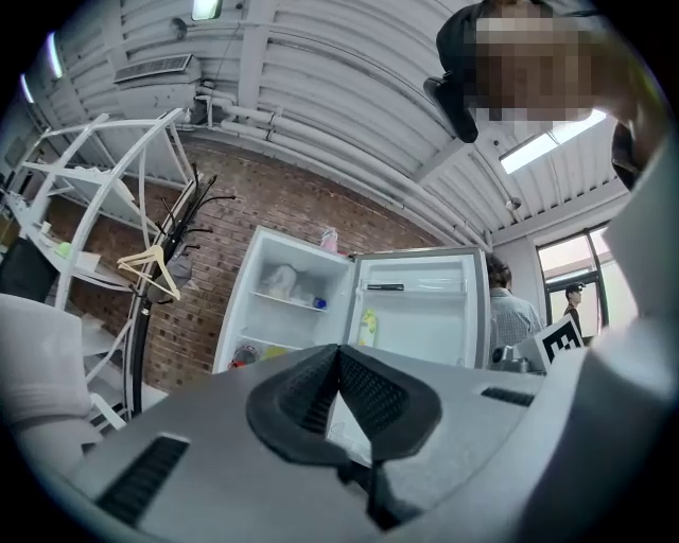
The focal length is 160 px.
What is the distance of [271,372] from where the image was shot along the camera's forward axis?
0.226 ft

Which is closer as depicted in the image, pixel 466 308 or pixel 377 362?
pixel 377 362

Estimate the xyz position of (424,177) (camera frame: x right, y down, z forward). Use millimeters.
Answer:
(925, -1008, 1489)

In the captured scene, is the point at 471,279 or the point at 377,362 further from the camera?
the point at 471,279

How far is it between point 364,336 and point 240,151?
1.933m

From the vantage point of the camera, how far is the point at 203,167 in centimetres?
106.0

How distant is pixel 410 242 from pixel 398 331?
1.603 metres

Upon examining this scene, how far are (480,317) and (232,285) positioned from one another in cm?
133.4

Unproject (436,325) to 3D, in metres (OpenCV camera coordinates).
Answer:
(0.301, 0.172, 0.441)

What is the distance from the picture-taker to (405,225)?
1897mm

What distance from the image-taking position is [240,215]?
1.133 meters

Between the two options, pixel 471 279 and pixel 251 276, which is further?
pixel 251 276

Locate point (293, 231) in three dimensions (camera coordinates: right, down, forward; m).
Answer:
(-0.387, -0.320, 1.290)

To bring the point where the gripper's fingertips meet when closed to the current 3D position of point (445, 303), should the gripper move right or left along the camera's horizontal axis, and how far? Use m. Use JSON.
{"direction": "right", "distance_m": 0.322}

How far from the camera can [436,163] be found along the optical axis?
4.431 feet

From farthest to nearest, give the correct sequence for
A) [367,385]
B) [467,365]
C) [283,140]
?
[283,140] → [467,365] → [367,385]

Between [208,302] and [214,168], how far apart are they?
1.206 metres

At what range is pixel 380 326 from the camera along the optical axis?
54.1cm

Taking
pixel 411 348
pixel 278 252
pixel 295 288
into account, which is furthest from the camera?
pixel 295 288

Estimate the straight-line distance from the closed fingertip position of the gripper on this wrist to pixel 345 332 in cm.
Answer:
54.1

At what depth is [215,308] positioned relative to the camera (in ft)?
3.051

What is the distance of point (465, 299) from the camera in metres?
0.413

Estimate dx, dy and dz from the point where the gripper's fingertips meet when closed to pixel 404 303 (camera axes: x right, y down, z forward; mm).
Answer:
(213, 62, 409)

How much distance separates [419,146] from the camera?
1.347 m

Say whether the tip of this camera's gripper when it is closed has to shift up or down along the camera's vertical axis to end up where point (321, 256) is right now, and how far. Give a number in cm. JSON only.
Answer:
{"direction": "up", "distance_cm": 11.7}

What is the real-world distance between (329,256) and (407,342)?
482 millimetres

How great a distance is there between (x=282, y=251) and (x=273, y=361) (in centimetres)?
71.4
